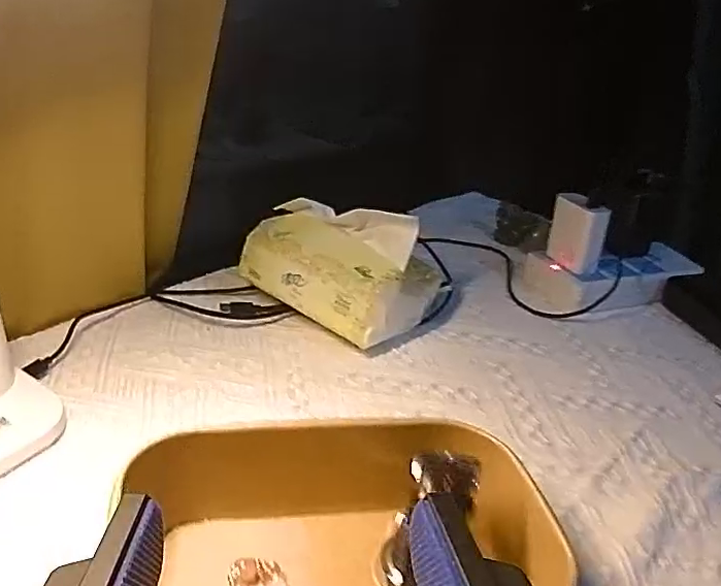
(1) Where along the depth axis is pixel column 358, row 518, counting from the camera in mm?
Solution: 284 mm.
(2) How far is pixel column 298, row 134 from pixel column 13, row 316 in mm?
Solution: 304 mm.
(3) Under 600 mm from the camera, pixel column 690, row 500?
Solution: Yes.
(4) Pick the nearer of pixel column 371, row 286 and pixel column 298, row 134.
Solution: Pixel column 371, row 286.
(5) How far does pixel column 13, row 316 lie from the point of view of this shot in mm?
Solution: 382 mm.
